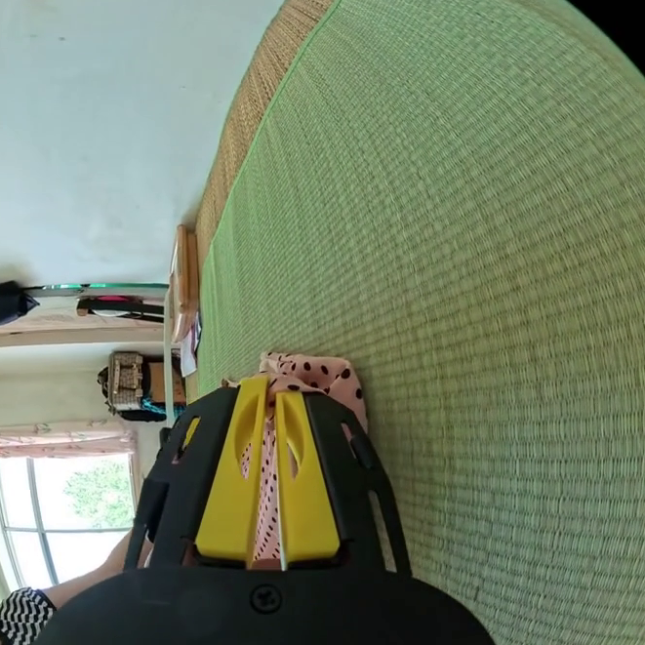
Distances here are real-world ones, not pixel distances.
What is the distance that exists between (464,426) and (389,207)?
0.14 meters

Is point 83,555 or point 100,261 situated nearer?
point 100,261

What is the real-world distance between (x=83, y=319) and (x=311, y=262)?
191.6cm

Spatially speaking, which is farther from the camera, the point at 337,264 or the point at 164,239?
the point at 164,239

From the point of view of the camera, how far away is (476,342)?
0.12 metres

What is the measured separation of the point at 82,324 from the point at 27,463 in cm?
212.3

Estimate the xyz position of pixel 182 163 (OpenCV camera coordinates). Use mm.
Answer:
(-372, -487, 678)

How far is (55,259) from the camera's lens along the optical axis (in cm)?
79.5

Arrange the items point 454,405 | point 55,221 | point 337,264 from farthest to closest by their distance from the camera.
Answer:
point 55,221
point 337,264
point 454,405

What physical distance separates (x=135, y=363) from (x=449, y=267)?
8.122ft

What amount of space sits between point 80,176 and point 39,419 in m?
2.90

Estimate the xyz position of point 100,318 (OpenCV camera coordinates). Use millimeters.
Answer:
(-1452, -104, 1452)

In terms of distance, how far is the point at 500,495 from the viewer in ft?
0.32

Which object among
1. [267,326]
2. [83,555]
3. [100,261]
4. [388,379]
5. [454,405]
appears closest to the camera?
[454,405]

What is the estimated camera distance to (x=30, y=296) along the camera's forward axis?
2.701ft

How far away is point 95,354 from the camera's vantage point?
1880 millimetres

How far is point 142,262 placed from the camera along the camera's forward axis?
103.0 cm

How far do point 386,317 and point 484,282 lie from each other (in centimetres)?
6.8

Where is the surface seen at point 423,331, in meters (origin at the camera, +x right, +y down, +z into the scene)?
(0.057, 0.003, 0.152)

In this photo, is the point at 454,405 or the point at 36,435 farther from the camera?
the point at 36,435

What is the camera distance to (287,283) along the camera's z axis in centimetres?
30.0

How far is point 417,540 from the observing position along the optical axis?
12.7 centimetres

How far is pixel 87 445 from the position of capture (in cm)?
191.1
